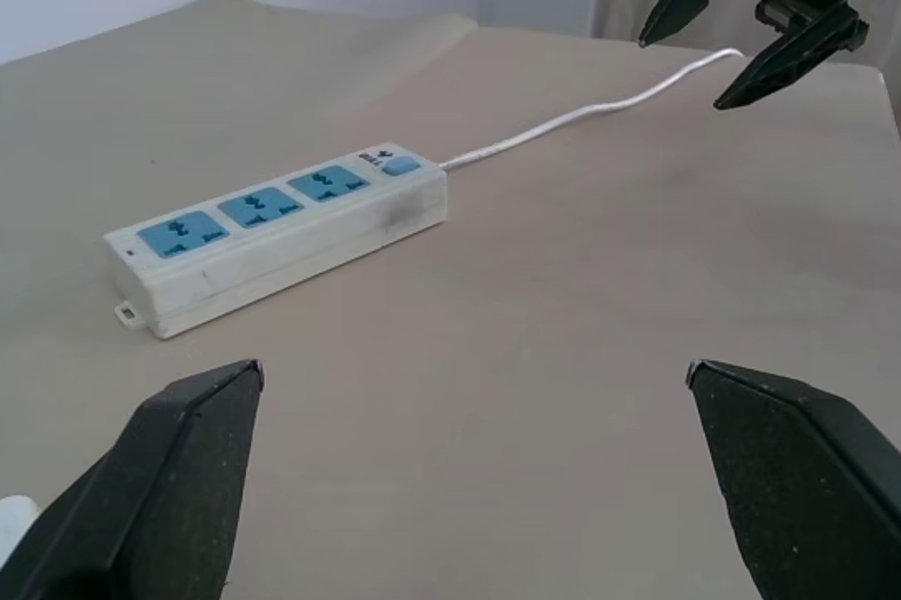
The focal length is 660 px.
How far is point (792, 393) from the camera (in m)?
0.080
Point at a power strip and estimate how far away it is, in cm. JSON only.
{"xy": [192, 265], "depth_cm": 29.3}
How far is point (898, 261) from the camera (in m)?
0.343
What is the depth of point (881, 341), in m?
0.292
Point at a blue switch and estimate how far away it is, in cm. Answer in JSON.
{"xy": [403, 165], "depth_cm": 36.1}
